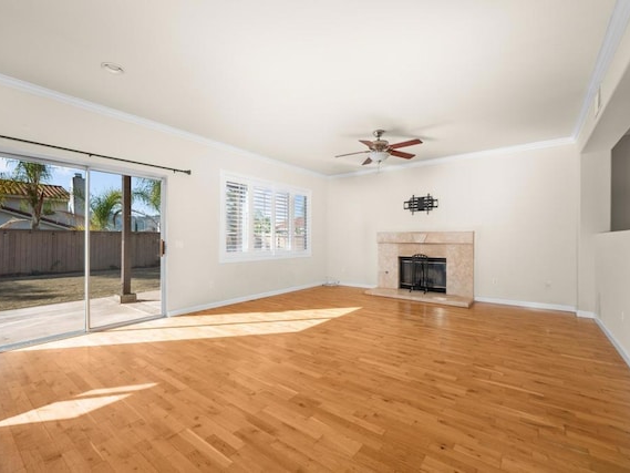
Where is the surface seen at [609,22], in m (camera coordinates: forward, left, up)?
(2.40, -2.33, 1.69)

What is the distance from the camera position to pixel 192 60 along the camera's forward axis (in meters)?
2.95

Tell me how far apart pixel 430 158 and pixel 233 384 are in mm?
5796

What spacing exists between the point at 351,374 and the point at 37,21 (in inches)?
155

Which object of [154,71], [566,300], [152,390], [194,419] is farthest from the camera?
[566,300]

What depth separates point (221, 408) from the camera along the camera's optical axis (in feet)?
7.23

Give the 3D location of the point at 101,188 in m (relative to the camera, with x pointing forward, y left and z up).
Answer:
(4.24, 3.02, 0.67)

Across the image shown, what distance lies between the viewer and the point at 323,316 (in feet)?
15.7

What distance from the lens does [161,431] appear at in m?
1.94

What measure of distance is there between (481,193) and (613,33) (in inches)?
144

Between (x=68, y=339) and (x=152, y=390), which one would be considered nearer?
(x=152, y=390)

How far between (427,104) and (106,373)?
462 centimetres

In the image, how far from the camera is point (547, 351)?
3.30 meters

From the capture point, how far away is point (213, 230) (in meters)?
5.37

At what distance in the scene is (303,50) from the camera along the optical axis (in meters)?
2.78

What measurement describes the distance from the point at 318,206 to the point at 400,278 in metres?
2.75

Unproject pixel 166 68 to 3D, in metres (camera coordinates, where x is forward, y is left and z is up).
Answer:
(3.07, 1.52, 1.72)

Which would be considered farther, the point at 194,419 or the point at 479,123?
the point at 479,123

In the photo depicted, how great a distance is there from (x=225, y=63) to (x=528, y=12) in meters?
2.62

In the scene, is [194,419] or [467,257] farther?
[467,257]

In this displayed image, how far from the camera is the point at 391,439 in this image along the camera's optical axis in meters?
1.86

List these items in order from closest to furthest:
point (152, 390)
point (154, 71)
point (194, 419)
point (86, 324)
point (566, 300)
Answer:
1. point (194, 419)
2. point (152, 390)
3. point (154, 71)
4. point (86, 324)
5. point (566, 300)

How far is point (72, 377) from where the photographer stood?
2.69 meters
